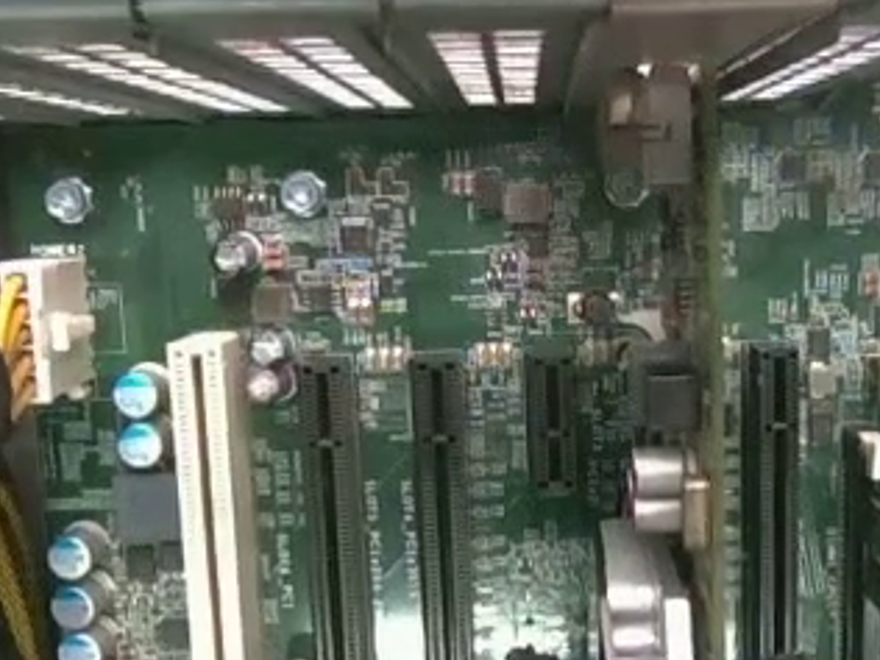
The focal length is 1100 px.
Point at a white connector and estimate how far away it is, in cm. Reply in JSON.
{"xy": [57, 299], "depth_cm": 18.3}
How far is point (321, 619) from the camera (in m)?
0.21
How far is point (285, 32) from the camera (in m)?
0.10
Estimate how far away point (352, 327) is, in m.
0.20
